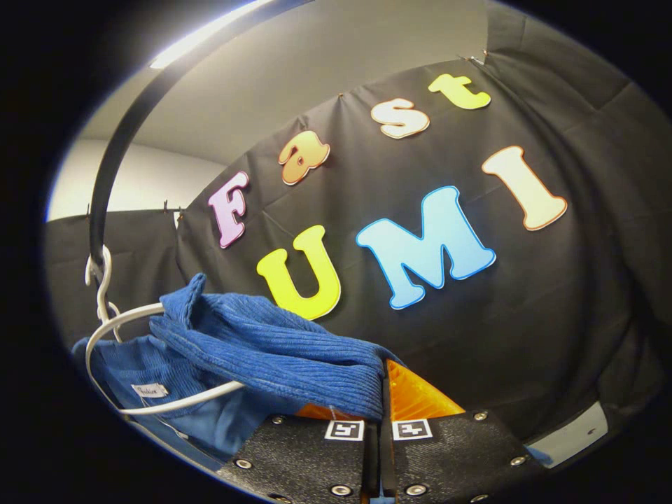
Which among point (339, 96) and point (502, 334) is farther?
point (339, 96)

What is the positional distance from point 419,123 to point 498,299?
0.699m

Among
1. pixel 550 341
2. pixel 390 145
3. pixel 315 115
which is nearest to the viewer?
pixel 550 341

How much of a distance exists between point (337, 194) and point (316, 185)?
3.99 inches

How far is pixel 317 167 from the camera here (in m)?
0.772

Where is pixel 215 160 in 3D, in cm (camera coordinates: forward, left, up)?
(236.0, 161.0, 130.5)

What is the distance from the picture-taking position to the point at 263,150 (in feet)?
2.975

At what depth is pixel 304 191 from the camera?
2.574ft

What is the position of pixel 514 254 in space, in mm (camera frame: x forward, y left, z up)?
(473, -487, -5)

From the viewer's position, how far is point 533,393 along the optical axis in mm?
354

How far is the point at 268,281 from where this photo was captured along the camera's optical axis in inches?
31.86

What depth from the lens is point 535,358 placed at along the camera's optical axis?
0.390 meters

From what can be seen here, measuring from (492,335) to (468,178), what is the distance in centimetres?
53.3

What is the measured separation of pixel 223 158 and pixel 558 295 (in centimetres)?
322.3

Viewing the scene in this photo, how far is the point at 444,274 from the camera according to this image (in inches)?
22.11

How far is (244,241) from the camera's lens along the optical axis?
0.896 meters

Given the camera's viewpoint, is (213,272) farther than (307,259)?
Yes
